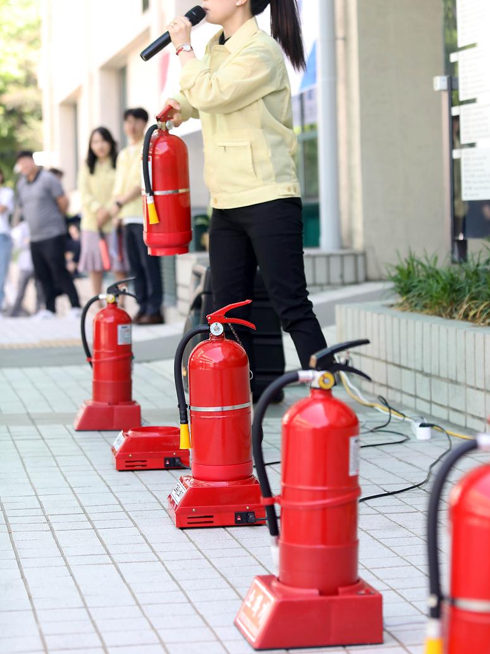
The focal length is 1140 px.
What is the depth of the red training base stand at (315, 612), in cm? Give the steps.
Endpoints: (237, 613), (382, 612)
Actual span ≈ 38.8 cm
Span in the image = √((382 − 237)² + (613 − 612)²) = 145 px
Depth = focal length × actual span ÷ span in the image = 1140 × 38.8 ÷ 145 = 305.0 cm
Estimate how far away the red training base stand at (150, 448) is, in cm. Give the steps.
Endpoints: (112, 451), (188, 449)
Actual span ≈ 35.1 cm
Span in the image = √((188 − 112)² + (451 − 449)²) = 76 px
Depth = focal length × actual span ÷ span in the image = 1140 × 35.1 ÷ 76 = 526.5 cm
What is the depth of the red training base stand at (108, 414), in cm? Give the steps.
Endpoints: (76, 416), (141, 416)
Actual span ≈ 35.2 cm
Span in the image = 141 − 76 = 65 px
Depth = focal length × actual span ÷ span in the image = 1140 × 35.2 ÷ 65 = 617.4 cm
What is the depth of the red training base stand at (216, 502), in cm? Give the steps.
Endpoints: (168, 503), (261, 499)
Actual span ≈ 34.8 cm
Span in the image = √((261 − 168)² + (503 − 499)²) = 93 px
Depth = focal length × actual span ÷ span in the image = 1140 × 34.8 ÷ 93 = 426.6 cm
